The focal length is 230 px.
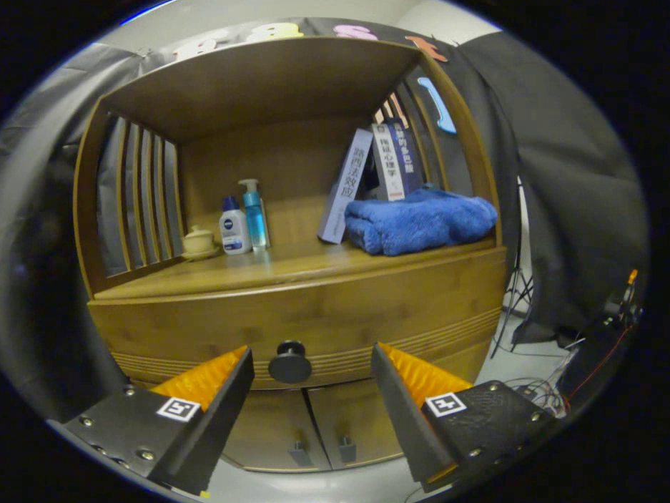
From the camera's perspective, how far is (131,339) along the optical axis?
16.6 centimetres

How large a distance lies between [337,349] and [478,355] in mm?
201

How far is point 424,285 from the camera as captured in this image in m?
0.20

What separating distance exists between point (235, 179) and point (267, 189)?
9.7cm

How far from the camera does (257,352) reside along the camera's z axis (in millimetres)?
187

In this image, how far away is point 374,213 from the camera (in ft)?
0.84

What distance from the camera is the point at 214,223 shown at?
561mm

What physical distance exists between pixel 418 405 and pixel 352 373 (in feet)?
0.49

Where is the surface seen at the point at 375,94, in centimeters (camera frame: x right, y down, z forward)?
(11.2, -44.6, 44.6)

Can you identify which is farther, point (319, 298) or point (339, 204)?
point (339, 204)

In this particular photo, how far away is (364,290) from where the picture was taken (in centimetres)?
19.6

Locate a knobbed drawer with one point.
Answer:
(289, 362)

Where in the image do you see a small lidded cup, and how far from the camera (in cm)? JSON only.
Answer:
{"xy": [199, 241], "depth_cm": 45.6}

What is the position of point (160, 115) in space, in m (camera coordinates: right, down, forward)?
(-0.384, -0.370, 0.329)

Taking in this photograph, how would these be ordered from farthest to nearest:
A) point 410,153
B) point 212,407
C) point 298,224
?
point 298,224 → point 410,153 → point 212,407

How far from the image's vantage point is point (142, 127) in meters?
0.33

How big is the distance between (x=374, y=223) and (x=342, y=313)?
0.370 ft

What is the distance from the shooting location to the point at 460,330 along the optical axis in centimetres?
22.3

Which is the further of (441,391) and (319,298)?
(319,298)

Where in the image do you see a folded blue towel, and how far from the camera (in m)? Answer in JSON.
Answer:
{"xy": [420, 221], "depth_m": 0.231}

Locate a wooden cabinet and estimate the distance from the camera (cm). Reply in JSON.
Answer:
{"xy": [308, 310], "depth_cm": 19.0}
